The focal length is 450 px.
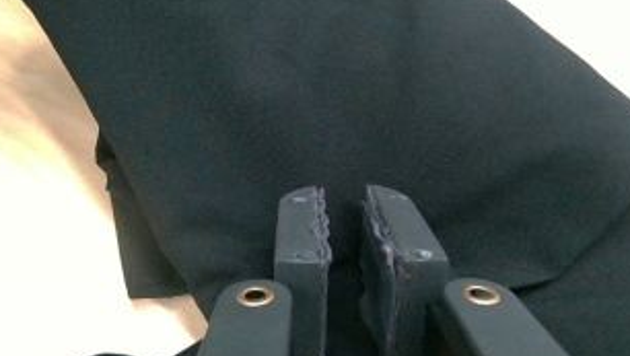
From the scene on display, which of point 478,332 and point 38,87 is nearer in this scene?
point 478,332

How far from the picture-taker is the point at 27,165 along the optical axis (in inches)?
6.35

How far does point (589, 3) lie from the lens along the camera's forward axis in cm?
21.4

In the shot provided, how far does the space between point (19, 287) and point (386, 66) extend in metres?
0.129

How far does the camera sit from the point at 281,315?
63 mm

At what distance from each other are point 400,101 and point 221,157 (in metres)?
0.049

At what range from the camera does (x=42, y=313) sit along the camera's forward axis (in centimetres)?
13.0

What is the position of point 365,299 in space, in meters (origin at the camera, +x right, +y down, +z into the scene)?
(0.011, 0.026, 0.095)

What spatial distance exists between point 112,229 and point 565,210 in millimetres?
134

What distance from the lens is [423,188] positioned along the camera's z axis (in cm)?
11.2

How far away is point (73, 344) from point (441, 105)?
123 millimetres

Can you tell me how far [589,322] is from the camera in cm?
9.8

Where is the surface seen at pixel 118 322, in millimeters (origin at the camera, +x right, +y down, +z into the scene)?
(-58, 43, 128)

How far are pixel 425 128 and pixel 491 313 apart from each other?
0.062 meters

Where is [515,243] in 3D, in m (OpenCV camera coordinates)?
(0.049, 0.016, 0.109)

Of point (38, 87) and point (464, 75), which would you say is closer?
point (464, 75)

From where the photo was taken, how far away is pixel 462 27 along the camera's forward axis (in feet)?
0.421

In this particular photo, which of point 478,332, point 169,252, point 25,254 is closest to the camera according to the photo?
point 478,332

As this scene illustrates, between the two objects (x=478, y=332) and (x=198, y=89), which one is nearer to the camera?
(x=478, y=332)

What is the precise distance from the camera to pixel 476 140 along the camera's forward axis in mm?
115

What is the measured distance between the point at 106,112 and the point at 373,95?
74mm

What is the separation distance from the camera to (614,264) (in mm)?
106

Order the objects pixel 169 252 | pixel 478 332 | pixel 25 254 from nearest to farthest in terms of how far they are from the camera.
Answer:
1. pixel 478 332
2. pixel 169 252
3. pixel 25 254
